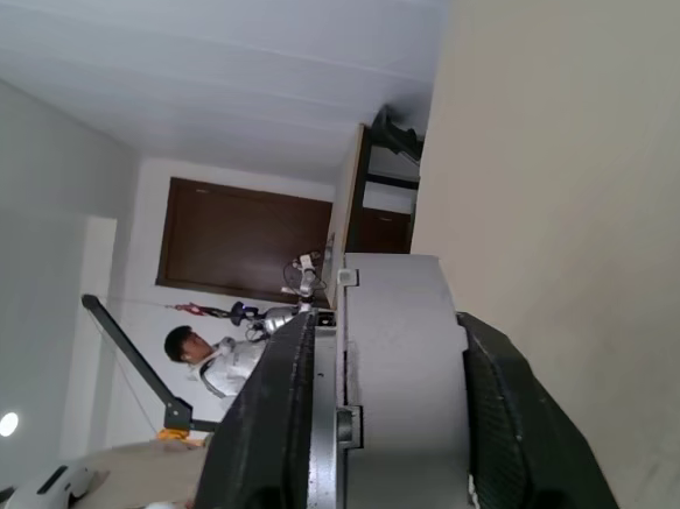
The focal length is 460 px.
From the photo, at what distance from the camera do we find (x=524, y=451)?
6.4cm

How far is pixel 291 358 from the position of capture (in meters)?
0.08

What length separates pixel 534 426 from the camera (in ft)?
0.22

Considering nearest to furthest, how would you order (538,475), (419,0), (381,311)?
(538,475), (381,311), (419,0)

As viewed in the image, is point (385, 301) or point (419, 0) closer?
point (385, 301)

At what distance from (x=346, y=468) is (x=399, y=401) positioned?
0.01m

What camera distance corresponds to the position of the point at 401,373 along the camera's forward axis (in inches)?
3.16

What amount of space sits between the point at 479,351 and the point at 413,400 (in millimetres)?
14

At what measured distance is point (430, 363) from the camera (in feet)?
0.27

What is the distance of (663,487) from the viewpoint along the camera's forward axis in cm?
15.1

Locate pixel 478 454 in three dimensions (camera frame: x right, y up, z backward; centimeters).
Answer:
(2.3, -3.3, -7.6)

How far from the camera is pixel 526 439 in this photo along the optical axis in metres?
0.07

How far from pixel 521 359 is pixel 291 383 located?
0.04 m

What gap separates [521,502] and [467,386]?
2.2cm

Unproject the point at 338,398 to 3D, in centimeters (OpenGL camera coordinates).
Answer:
(0.0, -2.5, -7.8)

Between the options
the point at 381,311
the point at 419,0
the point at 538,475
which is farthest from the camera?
the point at 419,0

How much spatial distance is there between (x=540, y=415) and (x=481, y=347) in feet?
0.05

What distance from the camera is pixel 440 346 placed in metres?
0.08

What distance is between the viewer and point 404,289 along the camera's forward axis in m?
0.10

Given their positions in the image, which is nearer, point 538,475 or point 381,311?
point 538,475

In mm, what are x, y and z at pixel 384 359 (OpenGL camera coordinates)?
(8, -19, -82)
